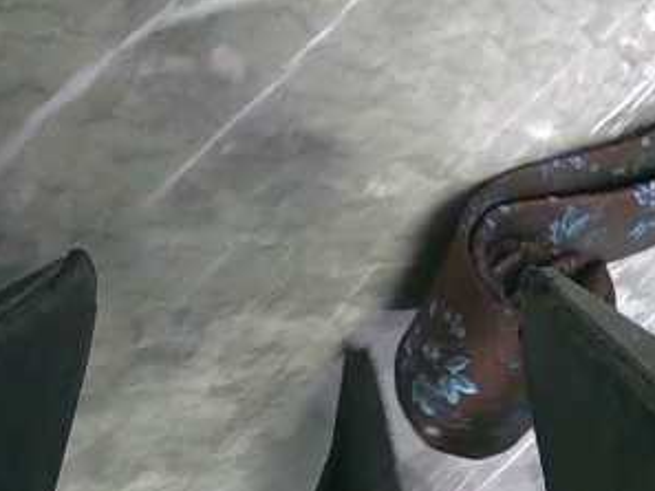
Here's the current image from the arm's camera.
What depth does the camera see the surface at (433, 34) at? (Unit: millimetres) Roughly is fine.
It's about 182 mm away.
Between the surface at (433, 34) and the surface at (327, 212), what's the distance? (Unit: millimetres) Roughly is fine.
46 mm
Distance from camera to the surface at (144, 256) minus distance to the surface at (56, 276): what is it? (Unit: millimetres) Roughly is fine.
I'd say 35 mm.
what depth is the surface at (338, 489) at
(Unit: millimetres) Roughly is fine.
It's 234 mm away.
The surface at (347, 432) — depth? (Unit: millimetres) Roughly is fine.
224 mm, roughly.
Work out how far the surface at (144, 256) is from the surface at (338, 489). (Unit: millimetres) Roughly is fine.
Straight line: 97 mm.
what is distance of the surface at (327, 212) to the camera
(Unit: millimetres) Roughly is fine.
Somewhere near 196 mm.
